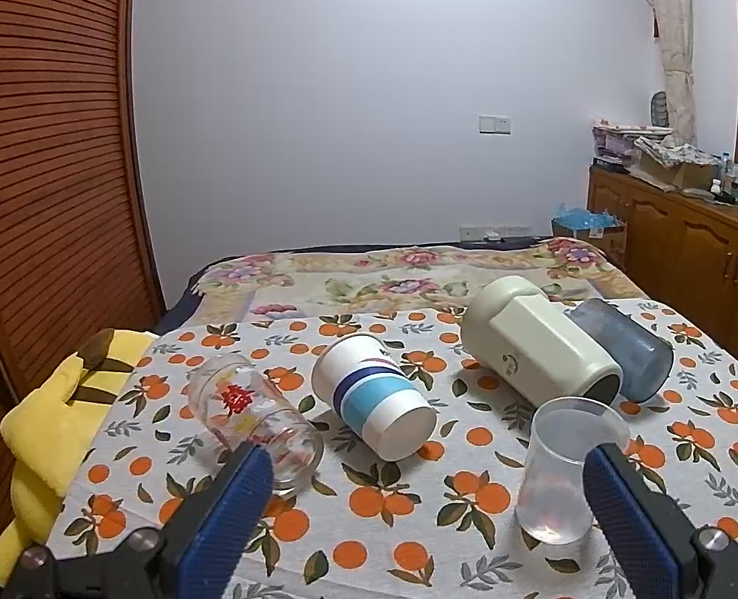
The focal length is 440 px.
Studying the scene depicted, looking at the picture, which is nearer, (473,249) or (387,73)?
(473,249)

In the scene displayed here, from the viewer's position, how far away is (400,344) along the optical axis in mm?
458

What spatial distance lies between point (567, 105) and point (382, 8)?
1.106 metres

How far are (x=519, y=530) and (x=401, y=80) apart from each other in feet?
7.008

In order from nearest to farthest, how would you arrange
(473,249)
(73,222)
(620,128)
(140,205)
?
1. (73,222)
2. (140,205)
3. (473,249)
4. (620,128)

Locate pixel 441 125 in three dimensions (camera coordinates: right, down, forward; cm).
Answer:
(34.5, -89.2, 208.9)

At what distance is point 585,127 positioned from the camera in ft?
6.892

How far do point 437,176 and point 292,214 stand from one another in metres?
0.767

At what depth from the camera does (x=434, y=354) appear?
438mm

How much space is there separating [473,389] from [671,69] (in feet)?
7.516

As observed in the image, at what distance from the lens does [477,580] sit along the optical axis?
0.209 meters

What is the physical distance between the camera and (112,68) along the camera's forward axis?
3.144 feet

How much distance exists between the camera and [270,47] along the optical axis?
1858 millimetres

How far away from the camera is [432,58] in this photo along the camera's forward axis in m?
1.936

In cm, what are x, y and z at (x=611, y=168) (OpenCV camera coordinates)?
(124.7, -71.7, 198.4)

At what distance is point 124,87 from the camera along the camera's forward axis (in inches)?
40.35

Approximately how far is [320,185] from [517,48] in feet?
4.101

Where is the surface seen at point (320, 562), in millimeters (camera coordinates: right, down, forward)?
(-34, 156, 229)

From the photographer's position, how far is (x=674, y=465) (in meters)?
0.263

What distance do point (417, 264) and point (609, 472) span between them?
52.84 inches

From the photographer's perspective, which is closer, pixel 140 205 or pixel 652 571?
pixel 652 571

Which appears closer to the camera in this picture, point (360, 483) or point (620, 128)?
point (360, 483)

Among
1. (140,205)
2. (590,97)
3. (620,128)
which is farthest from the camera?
(590,97)
